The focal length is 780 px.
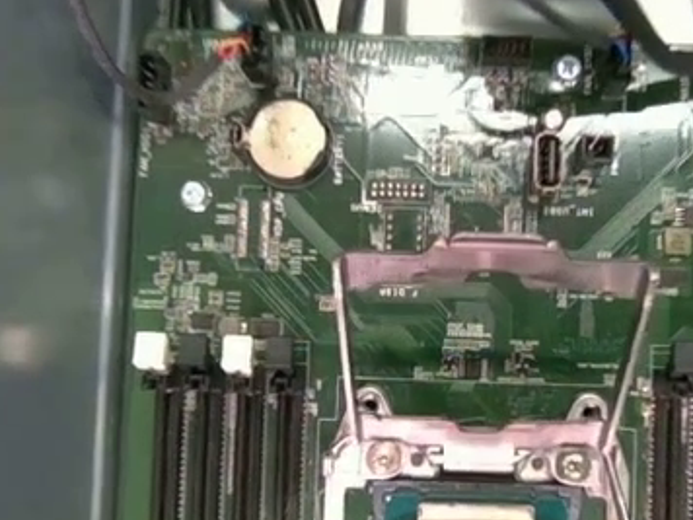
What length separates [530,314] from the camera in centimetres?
19.2

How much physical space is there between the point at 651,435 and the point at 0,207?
152 mm

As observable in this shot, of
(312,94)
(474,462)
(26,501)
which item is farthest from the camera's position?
(312,94)

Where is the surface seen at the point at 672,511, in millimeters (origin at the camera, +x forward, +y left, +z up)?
(179, -80, -62)

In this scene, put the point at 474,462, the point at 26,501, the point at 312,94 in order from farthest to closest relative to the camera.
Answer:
the point at 312,94 → the point at 474,462 → the point at 26,501

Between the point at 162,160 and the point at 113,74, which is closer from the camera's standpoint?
the point at 113,74

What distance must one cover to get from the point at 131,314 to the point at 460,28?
117mm

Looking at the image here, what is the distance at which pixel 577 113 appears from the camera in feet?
0.643

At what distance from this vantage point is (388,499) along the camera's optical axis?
185mm

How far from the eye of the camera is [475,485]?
18.4 centimetres

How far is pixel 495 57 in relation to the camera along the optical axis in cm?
19.7

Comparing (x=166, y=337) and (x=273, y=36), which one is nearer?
(x=166, y=337)

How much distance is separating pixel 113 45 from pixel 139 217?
0.139 feet

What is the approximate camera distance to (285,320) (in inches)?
7.85

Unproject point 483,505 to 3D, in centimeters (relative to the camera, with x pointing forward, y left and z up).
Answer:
(18.1, -3.3, -5.9)

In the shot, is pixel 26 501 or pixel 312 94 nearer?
pixel 26 501

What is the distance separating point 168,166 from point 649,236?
0.410 ft

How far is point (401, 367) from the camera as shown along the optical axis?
7.65 inches

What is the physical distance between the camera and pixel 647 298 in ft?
0.615

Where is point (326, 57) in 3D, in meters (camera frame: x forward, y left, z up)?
(0.206, 0.005, 0.052)

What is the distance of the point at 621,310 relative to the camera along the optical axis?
189 millimetres

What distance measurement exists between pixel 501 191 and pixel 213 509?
107 millimetres

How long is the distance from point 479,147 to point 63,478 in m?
0.126
